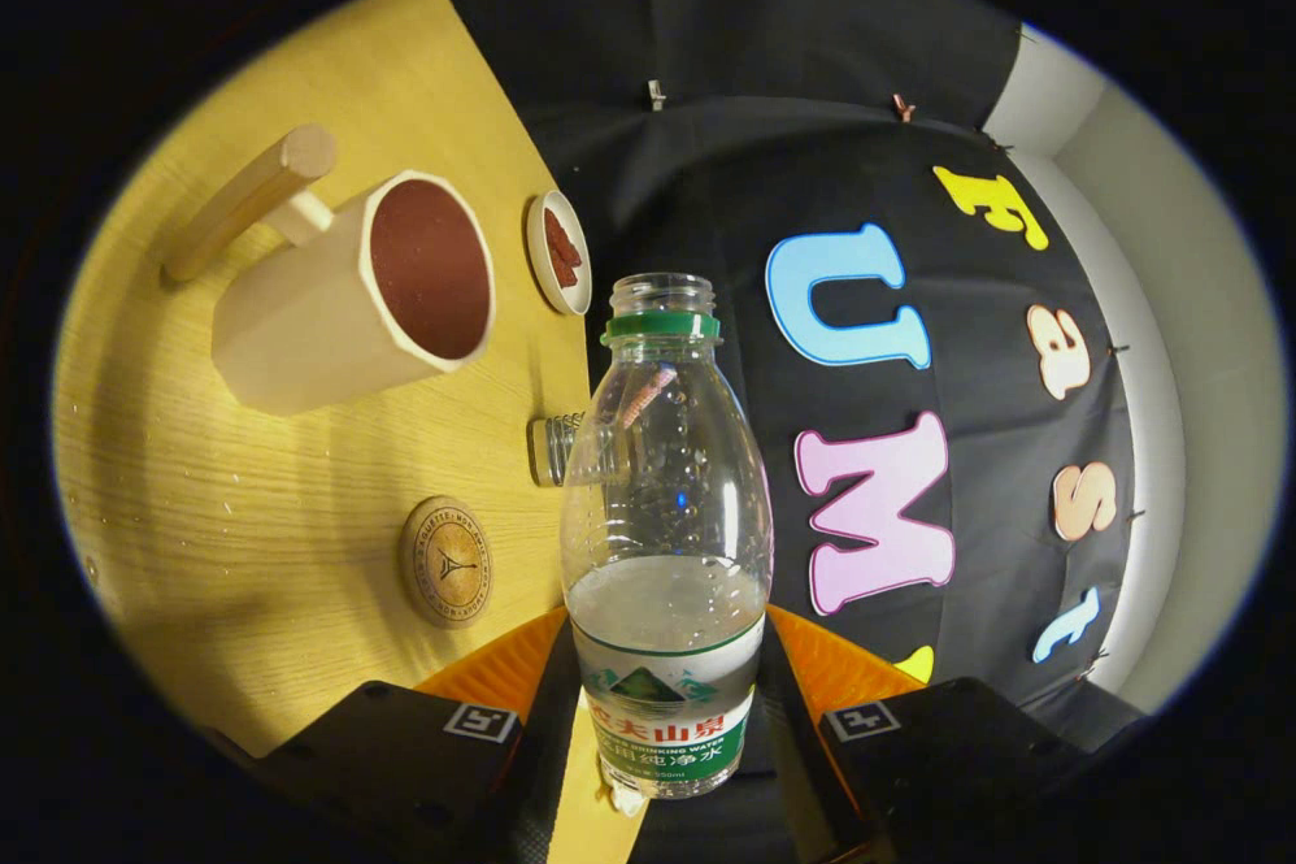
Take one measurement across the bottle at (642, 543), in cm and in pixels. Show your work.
True span ~ 5.6 cm
Endpoints: (561, 547), (773, 538)
Span in pixels = sqrt((773 - 561)**2 + (547 - 538)**2) = 212 px
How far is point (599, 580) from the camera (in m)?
0.101
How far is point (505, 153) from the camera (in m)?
0.480
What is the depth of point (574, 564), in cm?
10.5
